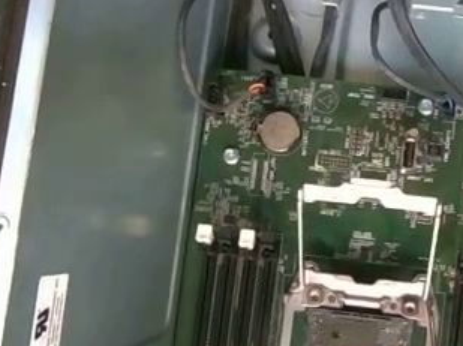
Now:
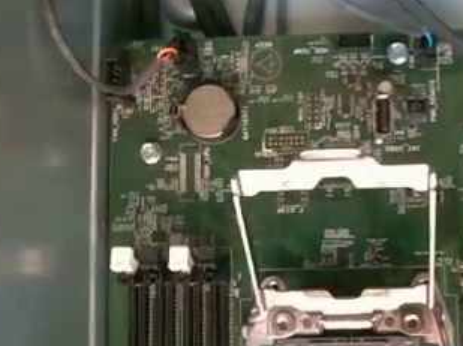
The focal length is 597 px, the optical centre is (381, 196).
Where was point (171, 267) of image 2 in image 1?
[240, 244]
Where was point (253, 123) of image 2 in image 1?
[311, 144]
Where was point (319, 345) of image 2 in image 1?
[339, 316]
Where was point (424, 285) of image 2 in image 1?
[422, 282]
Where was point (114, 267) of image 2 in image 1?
[198, 238]
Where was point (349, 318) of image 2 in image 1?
[364, 299]
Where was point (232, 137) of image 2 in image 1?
[294, 152]
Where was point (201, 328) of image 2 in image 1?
[252, 292]
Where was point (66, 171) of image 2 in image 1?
[173, 164]
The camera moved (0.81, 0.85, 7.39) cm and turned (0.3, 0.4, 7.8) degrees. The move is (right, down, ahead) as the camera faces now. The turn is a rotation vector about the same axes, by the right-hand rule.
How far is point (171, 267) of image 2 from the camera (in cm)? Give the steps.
Match in image 1: (240, 244)
Lens distortion: small
Without the rotation = (240, 244) rotated by (-0.3, -0.4, -7.8) degrees = (244, 266)
Parallax in x = 244 − 171 = 73 px
Pixels from centre = 244 − 381 = -137 px
Depth = (focal length × move right − pixels from centre × move ahead) ÷ parallax = (597 × 0.81 − (-137) × 7.39) ÷ 73 = (483.57 − (-1012.43)) ÷ 73 = 1496 ÷ 73 = 20.5 cm
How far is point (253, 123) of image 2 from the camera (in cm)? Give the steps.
Match in image 1: (311, 144)
Lens distortion: small
Without the rotation = (311, 144) rotated by (-0.3, -0.4, -7.8) degrees = (301, 157)
Parallax in x = 301 − 253 = 48 px
Pixels from centre = 301 − 381 = -80 px
Depth = (focal length × move right − pixels from centre × move ahead) ÷ parallax = (597 × 0.81 − (-80) × 7.39) ÷ 48 = (483.57 − (-591.2)) ÷ 48 = 1074.77 ÷ 48 = 22.4 cm
